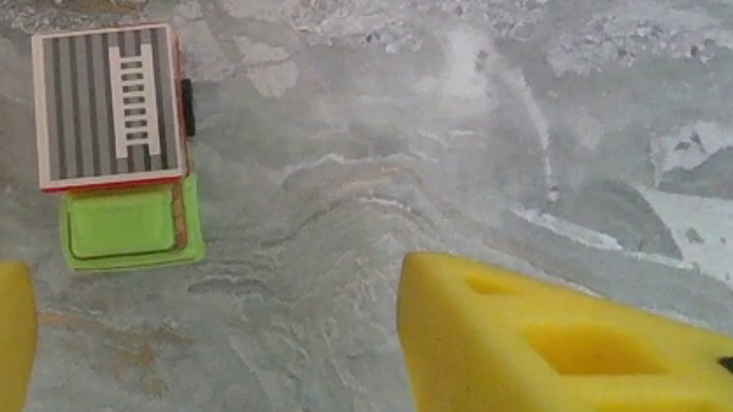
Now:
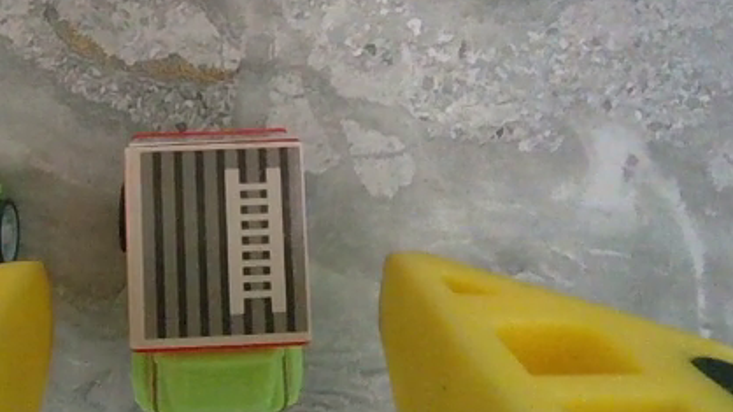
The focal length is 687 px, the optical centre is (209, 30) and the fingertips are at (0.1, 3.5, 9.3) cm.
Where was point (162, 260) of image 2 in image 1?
[61, 120]
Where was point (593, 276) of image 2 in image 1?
[455, 153]
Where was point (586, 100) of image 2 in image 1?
[441, 8]
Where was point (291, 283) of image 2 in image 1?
[164, 131]
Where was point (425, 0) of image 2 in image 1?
out of view
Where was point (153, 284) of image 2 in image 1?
[55, 139]
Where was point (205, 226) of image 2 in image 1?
[94, 92]
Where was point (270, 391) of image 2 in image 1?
[159, 226]
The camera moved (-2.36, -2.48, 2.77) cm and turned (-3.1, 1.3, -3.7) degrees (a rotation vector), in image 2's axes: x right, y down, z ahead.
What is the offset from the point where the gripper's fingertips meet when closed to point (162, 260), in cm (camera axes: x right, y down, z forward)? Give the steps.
Match in image 1: (61, 120)
Lens distortion: small
With the camera's turn undone = (61, 120) rotated by (3.1, -1.3, 3.7) degrees = (41, 73)
Parallax in y = 73 - 260 = -187 px
Pixels from centre = 73 - 30 = 43 px
Depth = (focal length × move down - pixels from centre × move ahead) / parallax = (687 × (-2.48) - 43 × 2.77) / (-187) = (-1703.76 - 119.11) / (-187) = -1822.87 / (-187) = 9.7 cm
Right of the camera = (x - centre x) × depth / focal length = (162 - 209) × 9.7 / 687 = -0.7 cm
Down from the camera = (y - centre y) × depth / focal length = (260 - 30) × 9.7 / 687 = 3.2 cm
From the fingertips = (right, down, depth) - fingertips = (-0.7, 3.2, 9.7) - (0.1, 3.5, 9.3) = (-0.8, -0.3, 0.4) cm
Would closing now pinch that exact spot? yes
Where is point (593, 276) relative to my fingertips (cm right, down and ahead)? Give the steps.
Match in image 1: (455, 153)
Lens distortion: small
With the camera's turn undone = (455, 153) rotated by (3.1, -1.3, 3.7) degrees = (428, 129)
Parallax in x = 428 - 593 = -165 px
Pixels from centre = 428 - 209 = 219 px
Depth = (focal length × move right - pixels from centre × move ahead) / parallax = (687 × (-2.36) - 219 × 2.77) / (-165) = (-1621.32 - 606.63) / (-165) = -2227.95 / (-165) = 13.5 cm
Right of the camera = (x - centre x) × depth / focal length = (593 - 209) × 13.5 / 687 = 7.5 cm
Down from the camera = (y - centre y) × depth / focal length = (276 - 30) × 13.5 / 687 = 4.8 cm
From the fingertips = (right, down, depth) - fingertips = (7.5, 4.8, 13.5) - (0.1, 3.5, 9.3) = (7.4, 1.3, 4.2) cm
Would closing now pinch that exact spot? no
